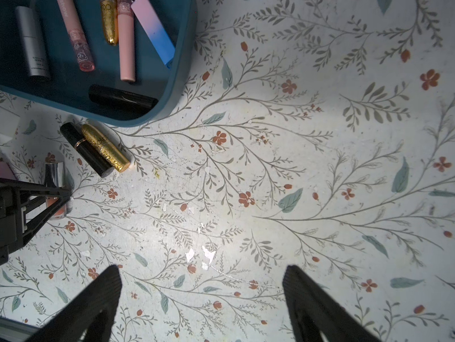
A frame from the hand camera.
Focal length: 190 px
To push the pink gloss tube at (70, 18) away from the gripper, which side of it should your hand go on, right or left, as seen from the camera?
right

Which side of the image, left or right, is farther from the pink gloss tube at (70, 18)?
right

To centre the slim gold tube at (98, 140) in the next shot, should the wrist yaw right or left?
left

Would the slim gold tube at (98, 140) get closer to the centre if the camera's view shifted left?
yes

